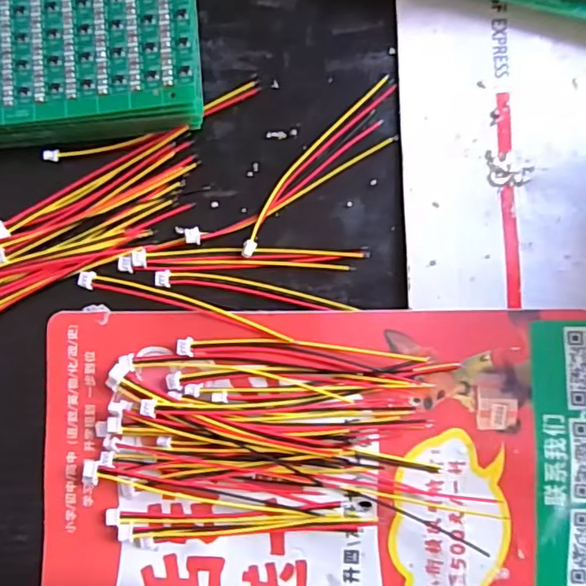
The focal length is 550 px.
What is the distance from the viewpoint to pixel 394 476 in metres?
0.171

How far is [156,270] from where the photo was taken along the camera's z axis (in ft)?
0.571

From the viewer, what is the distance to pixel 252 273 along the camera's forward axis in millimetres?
177

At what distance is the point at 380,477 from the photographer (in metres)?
0.170

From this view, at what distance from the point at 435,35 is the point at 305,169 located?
0.059 metres

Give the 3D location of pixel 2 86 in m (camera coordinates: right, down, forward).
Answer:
(-0.088, -0.063, 0.159)

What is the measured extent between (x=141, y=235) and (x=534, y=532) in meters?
0.148

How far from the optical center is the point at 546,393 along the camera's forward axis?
0.173 metres

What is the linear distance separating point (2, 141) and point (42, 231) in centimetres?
3.1

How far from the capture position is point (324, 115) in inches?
7.15

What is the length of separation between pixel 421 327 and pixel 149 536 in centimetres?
10.6

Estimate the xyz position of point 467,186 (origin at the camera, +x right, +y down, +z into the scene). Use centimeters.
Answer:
(5.3, -3.3, 18.0)

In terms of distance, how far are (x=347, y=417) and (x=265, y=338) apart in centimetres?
3.4

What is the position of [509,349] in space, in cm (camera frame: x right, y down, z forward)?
(6.3, 1.7, 17.5)

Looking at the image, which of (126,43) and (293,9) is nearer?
(126,43)

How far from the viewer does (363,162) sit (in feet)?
0.594

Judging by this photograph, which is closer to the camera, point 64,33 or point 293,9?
point 64,33

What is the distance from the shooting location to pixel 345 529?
0.168m

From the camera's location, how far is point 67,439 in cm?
17.1
